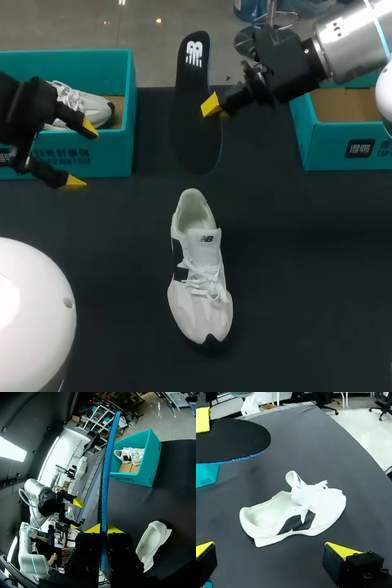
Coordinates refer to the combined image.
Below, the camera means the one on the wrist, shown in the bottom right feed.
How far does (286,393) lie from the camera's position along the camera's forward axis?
275.0cm

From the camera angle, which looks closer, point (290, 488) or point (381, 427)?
point (290, 488)

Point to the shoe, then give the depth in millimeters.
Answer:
[294, 516], 347 millimeters

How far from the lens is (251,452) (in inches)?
7.70

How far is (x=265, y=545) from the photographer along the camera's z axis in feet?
1.276

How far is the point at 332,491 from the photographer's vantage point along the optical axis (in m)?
0.416

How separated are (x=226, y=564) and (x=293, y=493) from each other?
0.277 metres

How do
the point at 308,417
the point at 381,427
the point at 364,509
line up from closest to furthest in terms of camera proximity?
the point at 364,509
the point at 308,417
the point at 381,427

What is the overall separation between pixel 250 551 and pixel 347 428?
7.609ft

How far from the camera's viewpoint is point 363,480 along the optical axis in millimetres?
500

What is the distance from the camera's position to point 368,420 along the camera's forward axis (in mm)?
2283

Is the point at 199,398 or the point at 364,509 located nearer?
the point at 199,398

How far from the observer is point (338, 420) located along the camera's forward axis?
2.311 m

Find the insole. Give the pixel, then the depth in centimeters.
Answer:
[197, 442], 17.2 centimeters

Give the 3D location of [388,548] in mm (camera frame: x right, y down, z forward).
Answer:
(274, 162, 345)

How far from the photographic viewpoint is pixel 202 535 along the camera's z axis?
1.351 feet

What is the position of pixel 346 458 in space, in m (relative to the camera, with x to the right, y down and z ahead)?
(0.214, -0.125, 0.578)

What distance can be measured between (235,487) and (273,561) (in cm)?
31.7

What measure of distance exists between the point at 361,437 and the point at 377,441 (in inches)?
9.76
